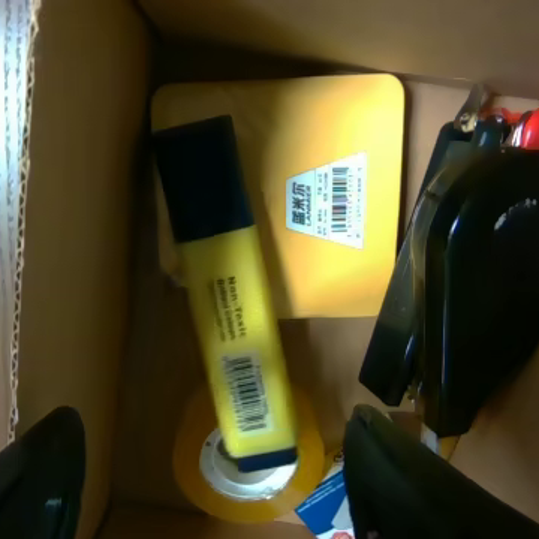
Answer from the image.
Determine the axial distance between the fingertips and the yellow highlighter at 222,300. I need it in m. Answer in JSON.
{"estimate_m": 0.068}
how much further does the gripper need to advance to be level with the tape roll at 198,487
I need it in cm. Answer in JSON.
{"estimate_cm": 5.9}
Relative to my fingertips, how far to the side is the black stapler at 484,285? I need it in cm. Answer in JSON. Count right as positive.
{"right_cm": 7.4}
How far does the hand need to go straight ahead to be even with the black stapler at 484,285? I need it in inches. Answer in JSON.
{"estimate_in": 1.8}
